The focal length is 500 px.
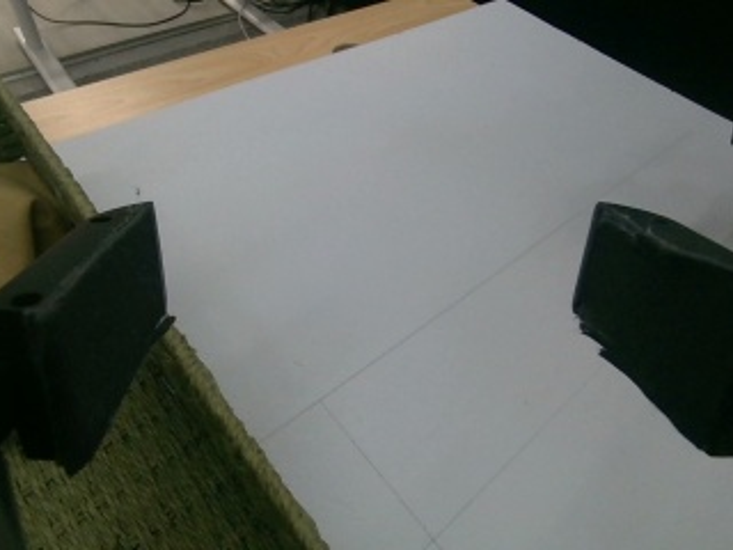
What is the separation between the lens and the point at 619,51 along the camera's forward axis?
0.698 m

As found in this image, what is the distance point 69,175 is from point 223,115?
0.249m

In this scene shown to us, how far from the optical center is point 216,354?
292 millimetres

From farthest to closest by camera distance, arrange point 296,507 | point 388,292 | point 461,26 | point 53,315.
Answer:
point 461,26 > point 388,292 > point 296,507 > point 53,315

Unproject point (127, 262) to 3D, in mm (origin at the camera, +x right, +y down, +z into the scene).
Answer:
(-40, -2, 81)

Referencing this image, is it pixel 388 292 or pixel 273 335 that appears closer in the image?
pixel 273 335

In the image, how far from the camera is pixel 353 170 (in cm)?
41.1

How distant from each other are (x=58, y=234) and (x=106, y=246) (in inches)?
8.44

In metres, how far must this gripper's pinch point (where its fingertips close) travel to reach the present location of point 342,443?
0.190

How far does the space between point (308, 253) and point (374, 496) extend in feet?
0.546

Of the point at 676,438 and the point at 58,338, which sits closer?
the point at 58,338

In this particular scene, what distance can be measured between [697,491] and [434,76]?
41.7 centimetres

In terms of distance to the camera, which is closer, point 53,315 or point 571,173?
point 53,315

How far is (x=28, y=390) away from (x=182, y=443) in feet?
0.686

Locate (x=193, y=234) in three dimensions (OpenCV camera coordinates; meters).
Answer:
(-0.123, -0.028, 0.346)

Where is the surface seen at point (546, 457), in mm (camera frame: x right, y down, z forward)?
(101, 103, 287)

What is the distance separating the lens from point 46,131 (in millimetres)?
413

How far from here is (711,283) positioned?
0.072 m

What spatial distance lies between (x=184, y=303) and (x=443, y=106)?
31.8 centimetres

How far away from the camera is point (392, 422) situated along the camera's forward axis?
0.284 m

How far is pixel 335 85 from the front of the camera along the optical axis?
481 millimetres

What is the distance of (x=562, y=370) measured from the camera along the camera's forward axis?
325 mm

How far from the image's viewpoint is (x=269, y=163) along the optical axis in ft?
1.318

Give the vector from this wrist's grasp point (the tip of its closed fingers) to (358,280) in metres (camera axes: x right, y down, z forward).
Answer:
(-0.005, 0.009, 0.234)

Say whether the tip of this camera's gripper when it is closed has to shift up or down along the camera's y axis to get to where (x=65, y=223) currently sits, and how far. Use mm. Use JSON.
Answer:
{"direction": "up", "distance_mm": 23}

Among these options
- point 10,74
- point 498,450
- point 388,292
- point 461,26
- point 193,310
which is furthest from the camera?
point 10,74

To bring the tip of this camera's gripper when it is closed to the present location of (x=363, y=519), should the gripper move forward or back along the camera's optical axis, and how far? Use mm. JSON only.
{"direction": "forward", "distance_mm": 141}
